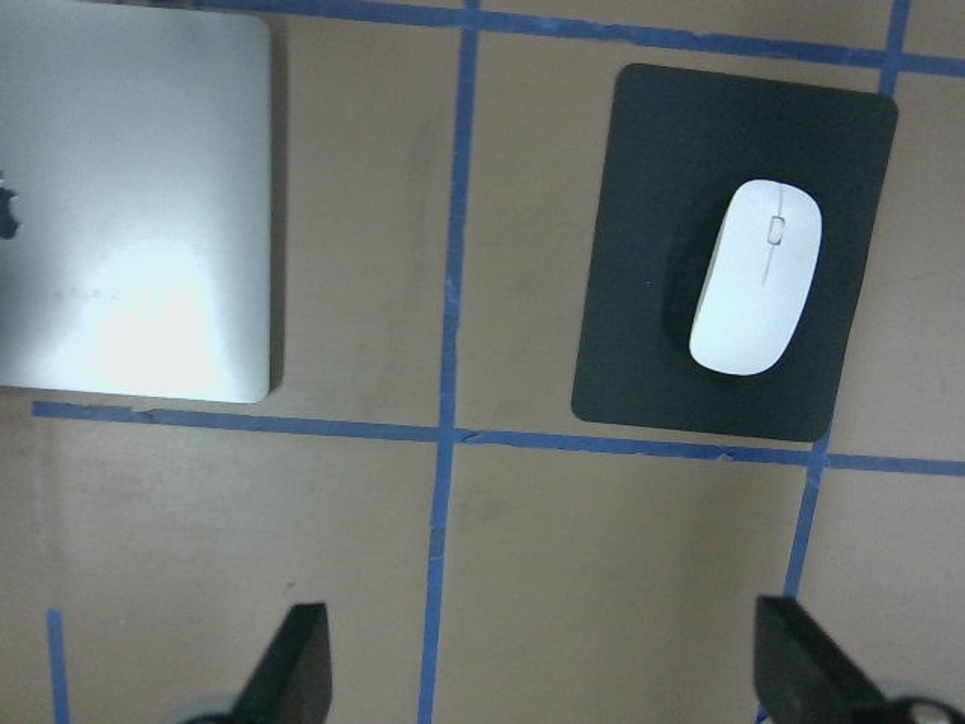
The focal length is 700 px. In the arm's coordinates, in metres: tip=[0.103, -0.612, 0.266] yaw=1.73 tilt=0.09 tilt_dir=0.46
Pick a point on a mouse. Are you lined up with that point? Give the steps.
Mouse: pixel (759, 296)
Where the gripper would land: (495, 380)
Gap right in the picture: about 0.150 m
Gap up in the picture: about 0.051 m
Picture right, in the arm's axes = (cos(yaw), sin(yaw)) = (cos(1.73), sin(1.73)) = (-0.159, 0.987)
Picture up, in the arm's axes = (-sin(yaw), cos(yaw)) = (-0.987, -0.159)
Move = gap right * picture right + gap up * picture up = 0.150 * (-0.159, 0.987) + 0.051 * (-0.987, -0.159) = (-0.074, 0.140) m
Goal = tip + move = (0.103, -0.612) + (-0.074, 0.140) = (0.029, -0.472) m
Length of the move = sqrt((-0.074)^2 + 0.140^2) = 0.158 m
Lined up (within 0.02 m)? 0.158 >= 0.02, so no
